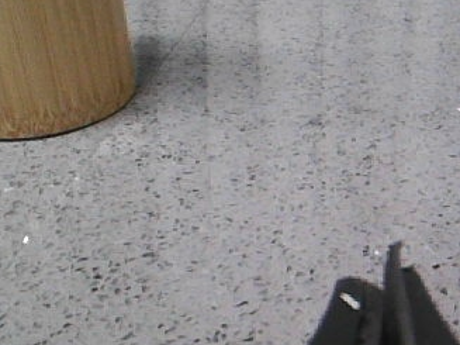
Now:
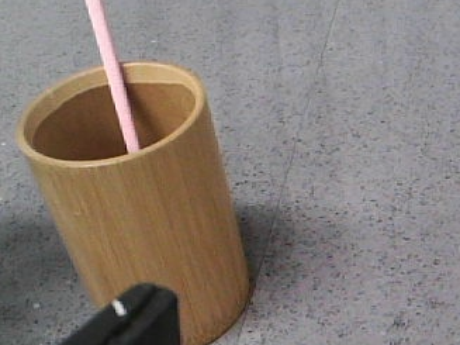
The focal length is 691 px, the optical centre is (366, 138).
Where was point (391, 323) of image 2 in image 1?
[306, 122]
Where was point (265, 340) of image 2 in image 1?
[146, 130]
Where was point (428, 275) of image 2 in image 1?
[353, 91]
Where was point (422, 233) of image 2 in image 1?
[349, 62]
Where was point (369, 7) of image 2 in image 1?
out of view
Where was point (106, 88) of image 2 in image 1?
out of view
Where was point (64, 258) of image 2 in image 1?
out of view
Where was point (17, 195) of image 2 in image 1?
out of view
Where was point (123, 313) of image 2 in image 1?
on the gripper
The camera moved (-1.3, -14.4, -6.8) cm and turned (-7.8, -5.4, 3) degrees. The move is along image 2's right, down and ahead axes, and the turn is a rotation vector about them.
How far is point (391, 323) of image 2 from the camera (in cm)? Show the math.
Same point in image 1: (306, 122)
Lens distortion: small
With the camera's turn undone = (306, 122) rotated by (7.8, 5.4, -3) degrees = (368, 29)
Shift in y = 29 - 323 = -294 px
Pixels from centre = 29 - 138 = -109 px
Depth = (focal length × move down - pixels from centre × move ahead) / shift = (691 × (-14.4) - (-109) × (-6.8)) / (-294) = (-9950.4 - 741.2) / (-294) = -10691.6 / (-294) = 36.4 cm
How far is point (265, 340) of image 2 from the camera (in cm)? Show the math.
Same point in image 1: (146, 130)
Lens distortion: small
With the camera's turn undone = (146, 130) rotated by (7.8, 5.4, -3) degrees = (212, 46)
Shift in y = 46 - 340 = -294 px
Pixels from centre = 46 - 138 = -92 px
Depth = (focal length × move down - pixels from centre × move ahead) / shift = (691 × (-14.4) - (-92) × (-6.8)) / (-294) = (-9950.4 - 625.6) / (-294) = -10576 / (-294) = 36.0 cm
